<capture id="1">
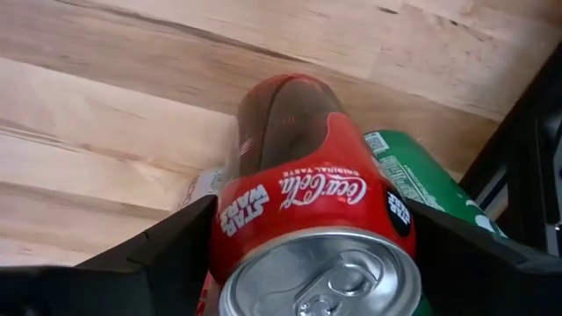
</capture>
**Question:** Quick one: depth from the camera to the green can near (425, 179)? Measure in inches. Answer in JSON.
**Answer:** {"estimate_in": 5.3}

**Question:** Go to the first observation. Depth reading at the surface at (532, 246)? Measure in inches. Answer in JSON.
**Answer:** {"estimate_in": 6.1}

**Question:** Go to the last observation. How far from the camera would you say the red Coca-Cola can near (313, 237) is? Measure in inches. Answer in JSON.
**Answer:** {"estimate_in": 2.7}

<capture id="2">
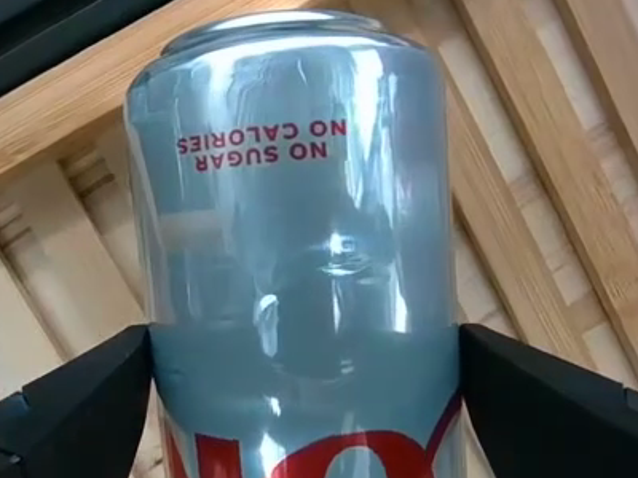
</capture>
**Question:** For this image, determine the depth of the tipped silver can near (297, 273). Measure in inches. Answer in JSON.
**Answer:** {"estimate_in": 3.2}

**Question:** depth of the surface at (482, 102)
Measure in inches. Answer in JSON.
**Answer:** {"estimate_in": 4.8}

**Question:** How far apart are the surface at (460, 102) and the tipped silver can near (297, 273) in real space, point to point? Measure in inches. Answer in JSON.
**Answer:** {"estimate_in": 2.5}

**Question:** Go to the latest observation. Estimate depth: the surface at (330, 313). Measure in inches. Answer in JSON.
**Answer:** {"estimate_in": 3.2}

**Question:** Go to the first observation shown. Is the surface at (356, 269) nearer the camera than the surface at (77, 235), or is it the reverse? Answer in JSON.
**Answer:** {"estimate": "surface at (356, 269)"}

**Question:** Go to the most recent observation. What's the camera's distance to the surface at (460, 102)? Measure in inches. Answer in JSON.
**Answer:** {"estimate_in": 4.7}

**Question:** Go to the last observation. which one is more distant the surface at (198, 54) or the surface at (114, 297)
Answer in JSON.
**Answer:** {"estimate": "surface at (114, 297)"}

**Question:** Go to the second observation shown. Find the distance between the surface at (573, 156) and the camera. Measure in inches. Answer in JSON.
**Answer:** {"estimate_in": 4.9}

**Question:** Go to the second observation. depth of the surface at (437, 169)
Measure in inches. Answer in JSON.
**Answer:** {"estimate_in": 3.7}

